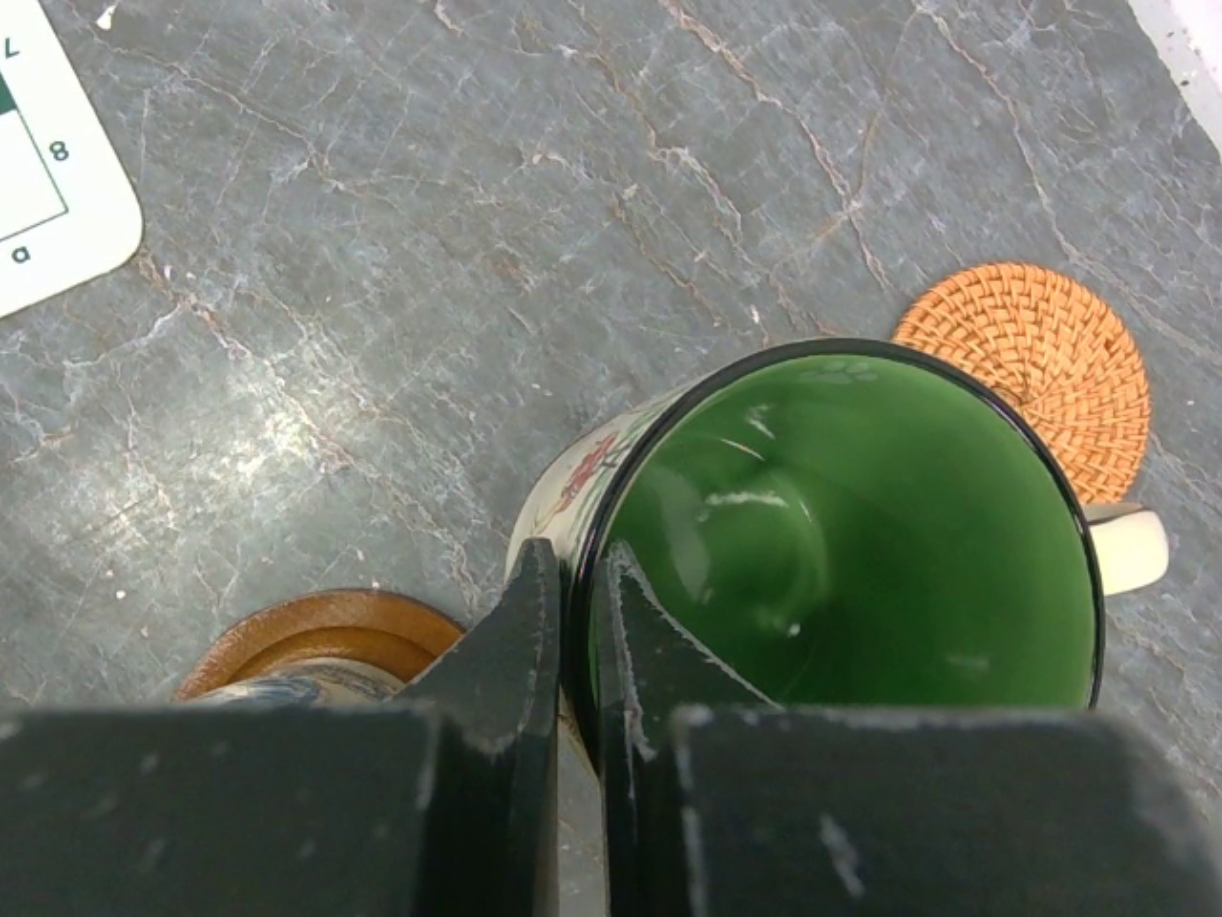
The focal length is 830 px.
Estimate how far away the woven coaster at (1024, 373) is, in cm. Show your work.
Actual size ≈ 9.3 cm
Edge pixels: (948, 277), (1147, 447)
Apparent size = sqrt((1147 - 948)^2 + (447 - 277)^2) = 262 px
Depth = focal length * actual size / apparent size = 830 * 9.3 / 262 = 29.5 cm
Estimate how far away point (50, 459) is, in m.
0.254
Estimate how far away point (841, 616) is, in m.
0.189
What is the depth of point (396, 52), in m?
0.274
